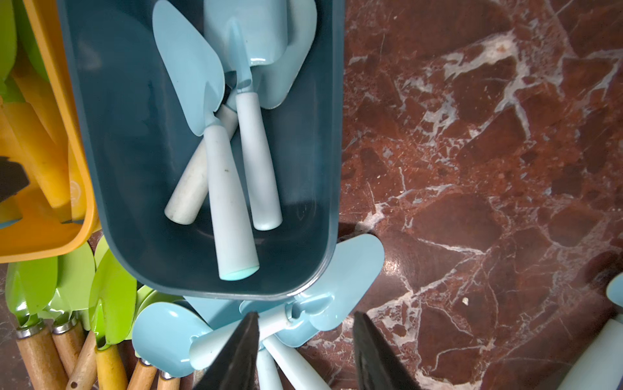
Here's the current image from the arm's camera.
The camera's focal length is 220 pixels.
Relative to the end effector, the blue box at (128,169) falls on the left.
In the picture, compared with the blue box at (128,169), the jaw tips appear lower.
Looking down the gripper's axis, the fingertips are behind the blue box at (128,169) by 9.6 centimeters.
